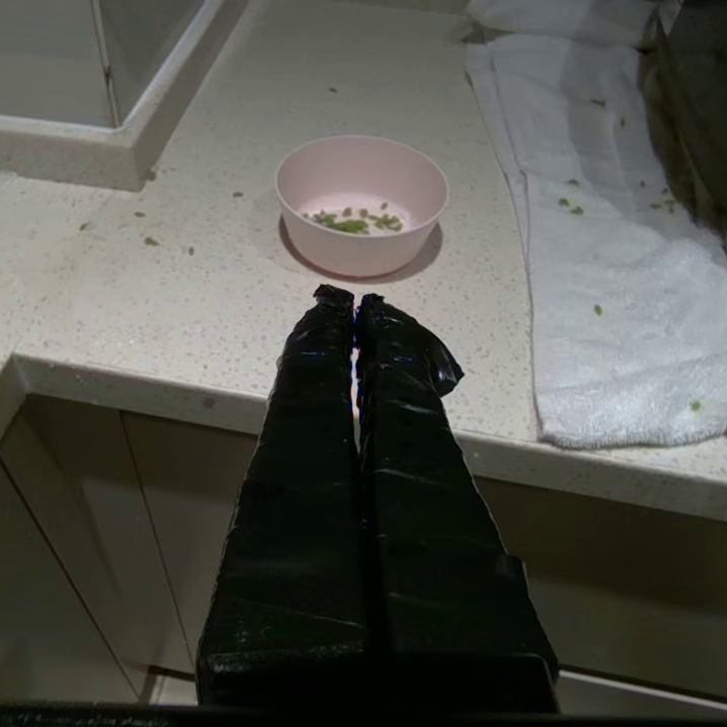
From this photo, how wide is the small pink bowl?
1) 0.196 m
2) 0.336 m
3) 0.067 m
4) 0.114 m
4)
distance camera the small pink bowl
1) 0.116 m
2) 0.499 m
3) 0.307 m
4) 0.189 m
2)
